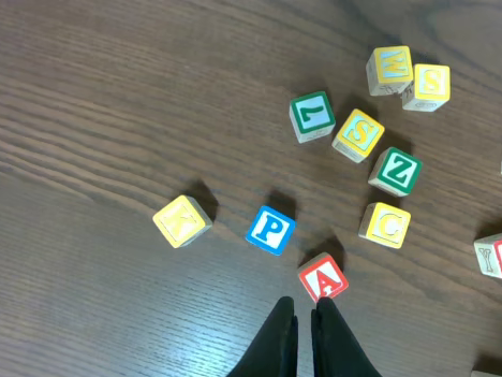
Suppose you stand behind the camera facing the same way. Which shoulder, left or right, is the green cube at pixel (396, 172) closer to?
Right

If the robot turned its wrist camera as little as possible so that the yellow cube at pixel (386, 220) ended up dead centre, would it turn right or left?
Right

